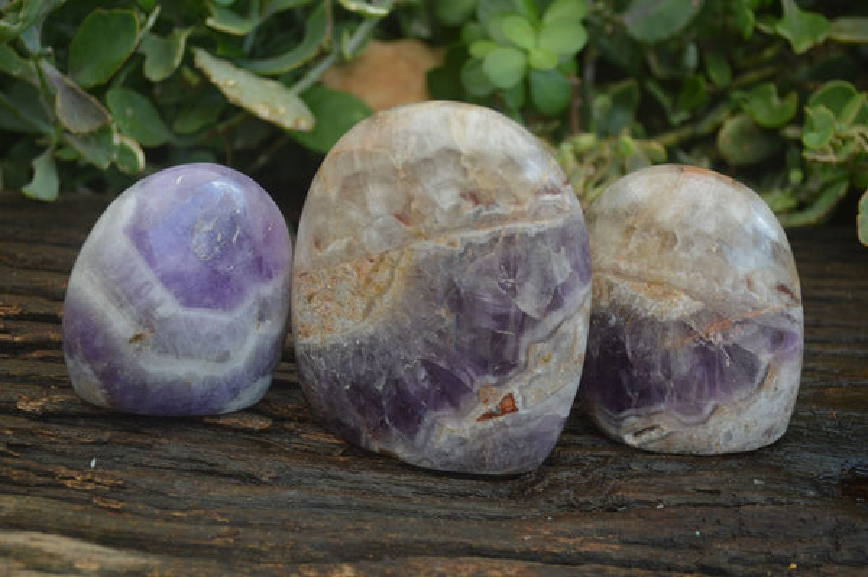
What length does the green leaf @ 256,93 have?
Answer: 4.7 centimetres
Check which of the green leaf @ 256,93 and the medium amethyst free form @ 443,291 is farther from the camera.
Answer: the green leaf
Would you mind estimating how wide the medium amethyst free form @ 443,291 is?
Answer: 8.0 centimetres
What's the distance between the green leaf @ 256,93 and the medium amethyst free form @ 443,291?
Answer: 14.2 centimetres
